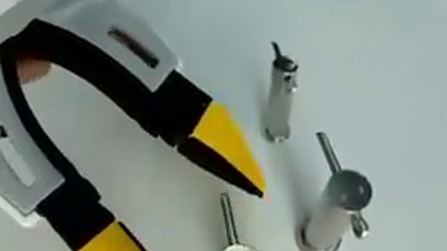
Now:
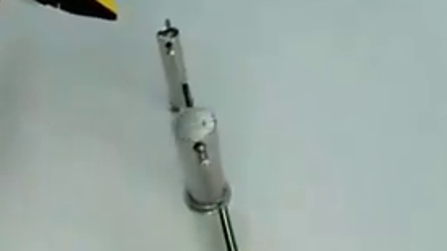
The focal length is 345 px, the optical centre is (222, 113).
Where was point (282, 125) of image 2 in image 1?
[378, 161]
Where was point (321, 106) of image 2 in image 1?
[410, 139]
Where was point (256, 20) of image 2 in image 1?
[332, 31]
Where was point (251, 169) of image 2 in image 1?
hidden
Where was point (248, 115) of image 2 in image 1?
[344, 149]
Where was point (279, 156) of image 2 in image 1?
[379, 196]
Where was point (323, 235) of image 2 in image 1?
out of view
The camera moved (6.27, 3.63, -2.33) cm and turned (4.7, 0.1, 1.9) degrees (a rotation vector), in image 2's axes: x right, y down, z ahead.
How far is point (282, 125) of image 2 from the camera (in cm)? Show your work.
Same point in image 1: (378, 161)
Lens distortion: too large to triangulate
Depth by eye ~ 22.7 cm
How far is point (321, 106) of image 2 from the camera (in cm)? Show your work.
Same point in image 1: (410, 139)
Lens distortion: too large to triangulate
Depth by eye ~ 23.8 cm
